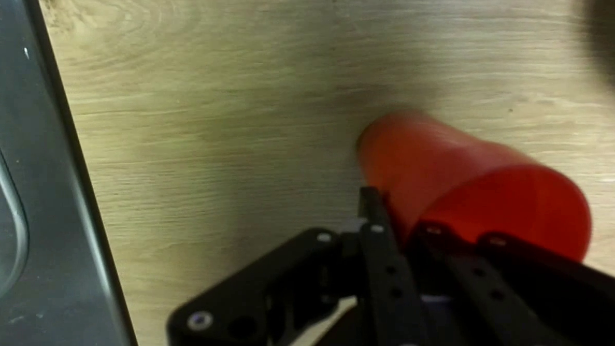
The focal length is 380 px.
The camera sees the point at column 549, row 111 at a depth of 24 centimetres.
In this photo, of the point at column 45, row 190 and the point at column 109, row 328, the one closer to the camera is the point at column 45, row 190.
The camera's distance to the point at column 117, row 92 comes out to 24 centimetres.
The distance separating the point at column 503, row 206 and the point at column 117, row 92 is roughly 23 centimetres.
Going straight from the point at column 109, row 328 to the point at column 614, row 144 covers 40 centimetres.
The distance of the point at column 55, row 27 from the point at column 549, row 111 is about 30 centimetres.
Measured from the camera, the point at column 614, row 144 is 24 centimetres away.
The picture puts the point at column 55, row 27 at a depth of 22 centimetres.
